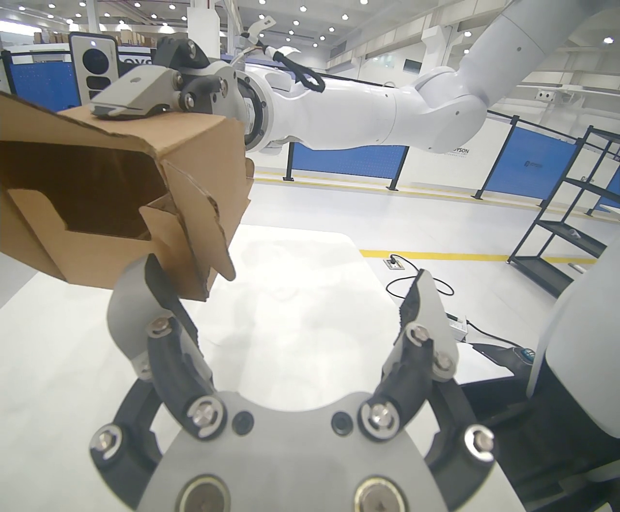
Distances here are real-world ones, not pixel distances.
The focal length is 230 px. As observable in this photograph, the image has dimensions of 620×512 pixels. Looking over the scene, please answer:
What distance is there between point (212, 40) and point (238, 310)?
17.142ft

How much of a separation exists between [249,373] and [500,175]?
4.426 metres

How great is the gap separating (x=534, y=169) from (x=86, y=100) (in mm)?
4839

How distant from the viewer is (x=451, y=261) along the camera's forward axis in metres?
1.830

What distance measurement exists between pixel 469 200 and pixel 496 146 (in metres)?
0.789

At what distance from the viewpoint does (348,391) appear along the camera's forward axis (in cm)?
26.9

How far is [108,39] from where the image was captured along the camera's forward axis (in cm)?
15.6

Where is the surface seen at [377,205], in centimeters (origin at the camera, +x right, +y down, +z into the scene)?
(94.2, -63.7, 269.1)

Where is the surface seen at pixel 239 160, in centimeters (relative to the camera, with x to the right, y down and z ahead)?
(-3.9, -6.8, 15.7)

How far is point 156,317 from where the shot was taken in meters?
0.080

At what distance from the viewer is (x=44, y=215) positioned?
0.098m

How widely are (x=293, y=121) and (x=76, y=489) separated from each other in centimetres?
40.2

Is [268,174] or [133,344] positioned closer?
[133,344]

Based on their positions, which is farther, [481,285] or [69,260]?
[481,285]

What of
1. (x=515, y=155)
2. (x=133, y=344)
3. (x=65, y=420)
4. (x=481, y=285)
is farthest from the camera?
(x=515, y=155)

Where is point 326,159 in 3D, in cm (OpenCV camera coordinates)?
(39.7, -133.0, 306.0)

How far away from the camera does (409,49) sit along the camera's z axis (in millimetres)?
4642

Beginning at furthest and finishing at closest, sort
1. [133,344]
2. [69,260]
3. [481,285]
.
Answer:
[481,285] → [69,260] → [133,344]

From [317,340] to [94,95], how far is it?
347 millimetres

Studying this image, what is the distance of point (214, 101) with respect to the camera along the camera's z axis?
0.156 meters

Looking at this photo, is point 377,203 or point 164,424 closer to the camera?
point 164,424

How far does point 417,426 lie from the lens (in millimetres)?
249

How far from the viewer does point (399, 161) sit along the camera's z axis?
3.105 metres
